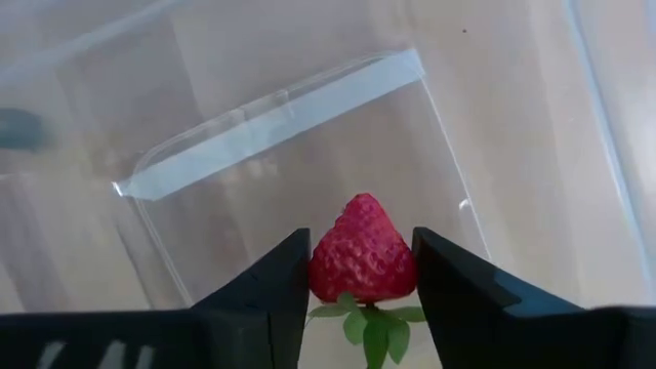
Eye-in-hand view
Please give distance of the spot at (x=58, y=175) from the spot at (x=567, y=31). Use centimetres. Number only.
20.4
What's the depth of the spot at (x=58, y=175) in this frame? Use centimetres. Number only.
12.3
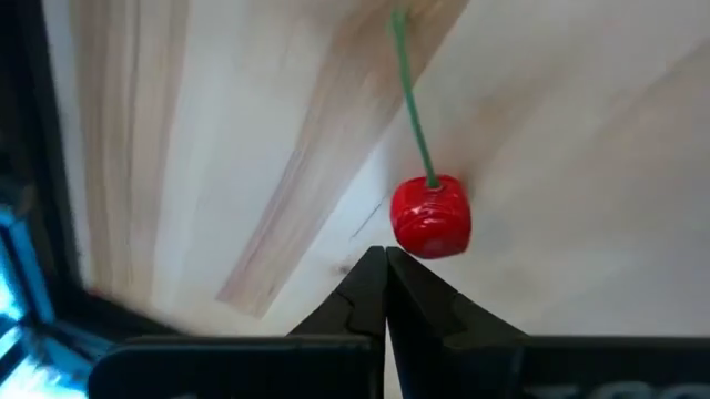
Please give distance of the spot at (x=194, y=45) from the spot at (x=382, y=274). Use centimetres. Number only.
7.6
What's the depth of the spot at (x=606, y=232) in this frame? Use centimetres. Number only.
10.7
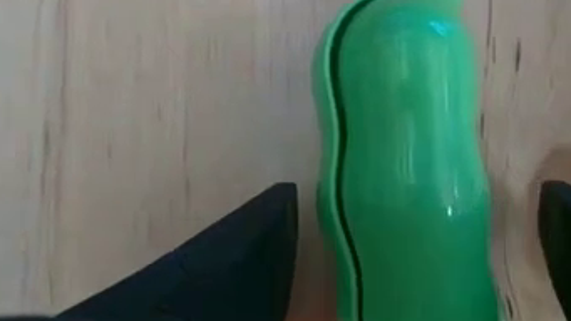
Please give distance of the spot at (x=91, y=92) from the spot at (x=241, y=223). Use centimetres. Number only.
6.3
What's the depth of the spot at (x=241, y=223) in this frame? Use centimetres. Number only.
8.7
